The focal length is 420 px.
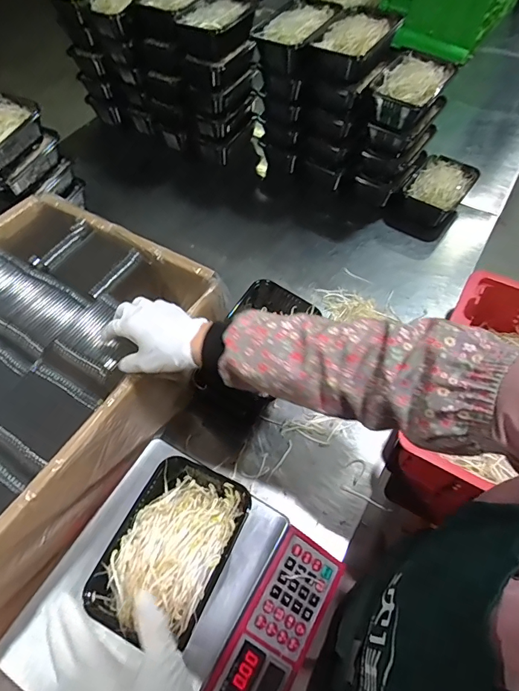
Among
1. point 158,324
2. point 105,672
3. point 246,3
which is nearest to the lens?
point 105,672

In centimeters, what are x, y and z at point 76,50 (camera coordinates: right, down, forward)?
(-46.0, -74.1, 105.9)

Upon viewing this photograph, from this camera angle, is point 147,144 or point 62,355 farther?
point 147,144

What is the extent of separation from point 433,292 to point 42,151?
842mm

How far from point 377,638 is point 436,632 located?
0.272ft

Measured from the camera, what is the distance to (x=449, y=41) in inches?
54.17

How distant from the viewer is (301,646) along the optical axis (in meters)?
0.51

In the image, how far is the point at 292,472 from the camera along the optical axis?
2.198 feet

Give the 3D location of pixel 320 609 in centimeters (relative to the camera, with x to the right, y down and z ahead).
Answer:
(7.8, 33.5, 53.5)

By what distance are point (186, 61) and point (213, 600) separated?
101.0 cm

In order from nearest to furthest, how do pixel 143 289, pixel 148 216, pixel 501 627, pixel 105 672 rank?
1. pixel 501 627
2. pixel 105 672
3. pixel 143 289
4. pixel 148 216

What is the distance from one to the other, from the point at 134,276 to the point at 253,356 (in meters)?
0.38

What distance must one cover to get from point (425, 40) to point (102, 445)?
154.0 centimetres

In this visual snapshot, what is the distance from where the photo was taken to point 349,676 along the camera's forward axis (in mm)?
416

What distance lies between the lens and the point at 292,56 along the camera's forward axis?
0.79 m

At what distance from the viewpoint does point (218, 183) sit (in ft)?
3.69

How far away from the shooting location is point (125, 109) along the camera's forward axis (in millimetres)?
1134

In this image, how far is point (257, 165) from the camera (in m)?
1.11

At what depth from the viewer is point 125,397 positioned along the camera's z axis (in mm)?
529

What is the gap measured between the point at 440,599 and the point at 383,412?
150 millimetres

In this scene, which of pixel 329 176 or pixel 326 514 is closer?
pixel 326 514

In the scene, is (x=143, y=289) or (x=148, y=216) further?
(x=148, y=216)

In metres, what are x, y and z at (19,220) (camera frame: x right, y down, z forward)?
(-0.414, -0.216, 0.727)
